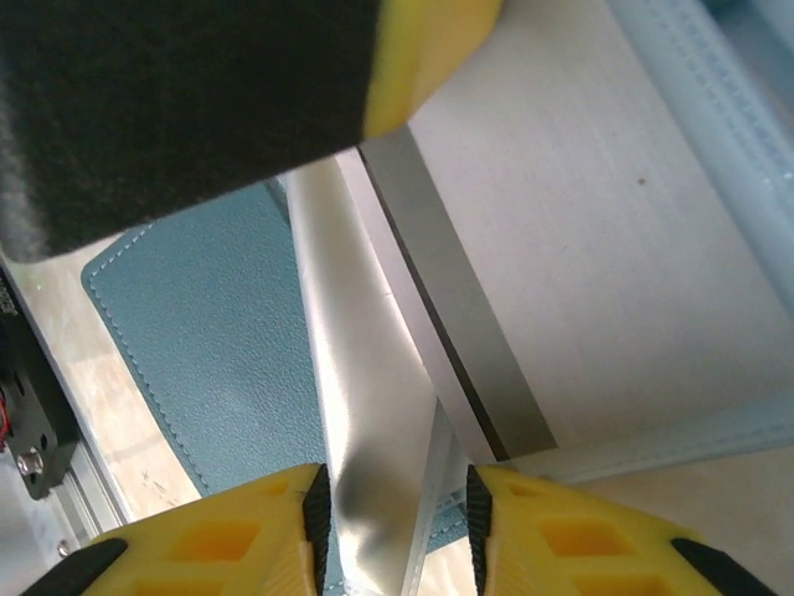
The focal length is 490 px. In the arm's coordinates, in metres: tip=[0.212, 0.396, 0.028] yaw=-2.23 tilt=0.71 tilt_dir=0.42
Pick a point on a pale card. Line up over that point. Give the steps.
Pale card: at (374, 422)
Going straight down, the gripper lands at: (404, 485)
Offset right in the picture ≈ -0.006 m
Offset up in the picture ≈ 0.012 m
Picture right, in the arm's axes = (cos(yaw), sin(yaw)) = (cos(-2.23), sin(-2.23)) = (-0.612, -0.790)
Picture up, in the arm's axes = (-sin(yaw), cos(yaw)) = (0.790, -0.612)
Move = offset right × picture right + offset up × picture up = -0.006 × (-0.612, -0.790) + 0.012 × (0.790, -0.612) = (0.013, -0.003) m
Target = tip + move = (0.212, 0.396) + (0.013, -0.003) = (0.225, 0.393) m
Distance to move = √(0.013² + (-0.003)²) = 0.013 m
Lined up to begin with (within 0.02 m)? 0.013 < 0.02, so yes
